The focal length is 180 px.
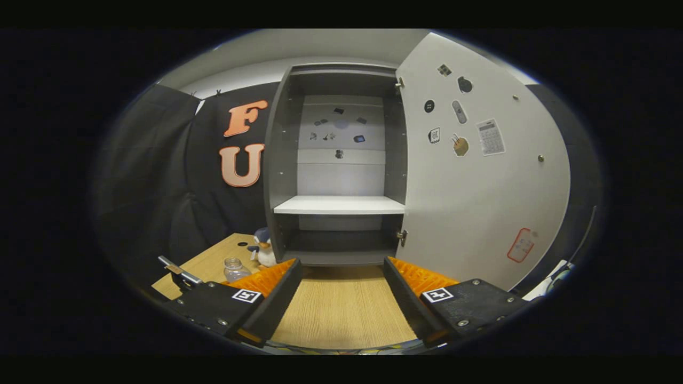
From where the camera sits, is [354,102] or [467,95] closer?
[467,95]

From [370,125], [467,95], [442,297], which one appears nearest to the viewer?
[442,297]

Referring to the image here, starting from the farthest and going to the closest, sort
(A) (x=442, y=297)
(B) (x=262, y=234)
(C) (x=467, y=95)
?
1. (B) (x=262, y=234)
2. (C) (x=467, y=95)
3. (A) (x=442, y=297)

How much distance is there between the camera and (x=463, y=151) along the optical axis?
0.679 feet

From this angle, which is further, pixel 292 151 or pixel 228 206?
pixel 228 206

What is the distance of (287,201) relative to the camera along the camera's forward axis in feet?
1.969

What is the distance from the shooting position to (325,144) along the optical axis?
73.7 centimetres

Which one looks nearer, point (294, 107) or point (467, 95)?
point (467, 95)

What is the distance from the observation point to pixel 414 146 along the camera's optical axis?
38.7 centimetres

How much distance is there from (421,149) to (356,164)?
42.1cm

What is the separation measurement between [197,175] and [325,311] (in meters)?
1.216

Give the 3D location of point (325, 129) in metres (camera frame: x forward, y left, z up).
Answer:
(0.726, 0.078, 0.351)

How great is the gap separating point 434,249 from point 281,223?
1.538ft

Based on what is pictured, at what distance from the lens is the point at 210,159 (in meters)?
0.869

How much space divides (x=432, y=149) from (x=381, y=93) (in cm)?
55.8

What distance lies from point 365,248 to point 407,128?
1.644ft

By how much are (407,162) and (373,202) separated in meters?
0.226

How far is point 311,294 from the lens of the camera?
1.464 feet

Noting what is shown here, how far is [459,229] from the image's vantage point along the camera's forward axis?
22.2 cm

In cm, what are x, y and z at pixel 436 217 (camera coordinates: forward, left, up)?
(29.6, -18.6, -4.9)

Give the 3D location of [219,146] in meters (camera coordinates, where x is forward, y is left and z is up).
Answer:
(0.864, 0.819, 0.376)

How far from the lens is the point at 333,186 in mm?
770

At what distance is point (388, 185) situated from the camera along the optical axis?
690 millimetres
